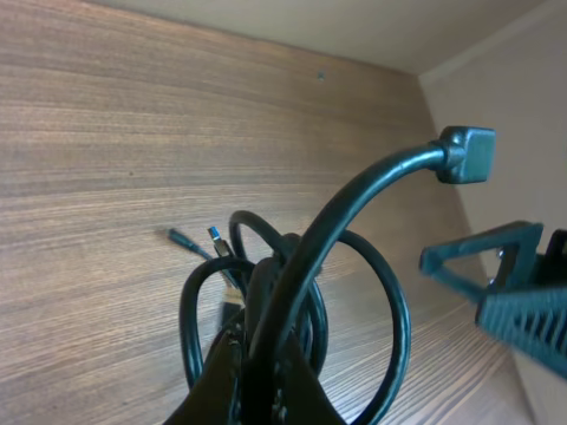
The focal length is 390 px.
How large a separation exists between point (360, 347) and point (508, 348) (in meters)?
0.46

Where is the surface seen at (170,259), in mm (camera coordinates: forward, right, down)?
(410, -123, 51)

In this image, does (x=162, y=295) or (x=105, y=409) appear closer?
(x=105, y=409)

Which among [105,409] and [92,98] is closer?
[105,409]

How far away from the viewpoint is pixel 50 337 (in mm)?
319

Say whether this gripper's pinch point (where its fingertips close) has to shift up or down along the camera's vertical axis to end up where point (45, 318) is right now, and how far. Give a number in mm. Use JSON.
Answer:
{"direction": "down", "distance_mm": 59}

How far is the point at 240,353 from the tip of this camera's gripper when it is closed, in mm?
15

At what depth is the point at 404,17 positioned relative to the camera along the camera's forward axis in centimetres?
66.5

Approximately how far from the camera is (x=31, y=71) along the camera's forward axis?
37.0cm

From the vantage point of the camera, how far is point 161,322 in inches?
15.09

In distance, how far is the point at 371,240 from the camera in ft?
2.08

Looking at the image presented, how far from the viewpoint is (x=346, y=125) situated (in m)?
0.68

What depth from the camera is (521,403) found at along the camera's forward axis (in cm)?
78.9

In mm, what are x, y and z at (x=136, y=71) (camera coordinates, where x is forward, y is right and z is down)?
(447, -176, -169)

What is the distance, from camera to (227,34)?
1.835 feet

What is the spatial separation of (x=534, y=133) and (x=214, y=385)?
0.88 meters

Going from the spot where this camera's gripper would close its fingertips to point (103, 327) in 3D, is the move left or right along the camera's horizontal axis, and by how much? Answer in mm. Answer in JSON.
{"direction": "left", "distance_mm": 163}

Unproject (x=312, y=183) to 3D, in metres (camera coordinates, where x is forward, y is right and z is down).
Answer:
(0.584, 0.043, -0.044)

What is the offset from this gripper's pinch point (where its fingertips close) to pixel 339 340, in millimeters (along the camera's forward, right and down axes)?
(435, 83, 142)

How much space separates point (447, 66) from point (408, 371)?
65.1 cm

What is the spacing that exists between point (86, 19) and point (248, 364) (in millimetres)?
481

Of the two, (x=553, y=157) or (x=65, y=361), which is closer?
(x=65, y=361)

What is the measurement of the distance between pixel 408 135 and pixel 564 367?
0.68 meters

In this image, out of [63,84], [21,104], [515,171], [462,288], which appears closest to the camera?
[462,288]

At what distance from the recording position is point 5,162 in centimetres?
33.4

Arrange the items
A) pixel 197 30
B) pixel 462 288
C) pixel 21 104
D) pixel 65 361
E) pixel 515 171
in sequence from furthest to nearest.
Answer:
pixel 515 171, pixel 197 30, pixel 21 104, pixel 65 361, pixel 462 288

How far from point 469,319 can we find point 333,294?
14.41 inches
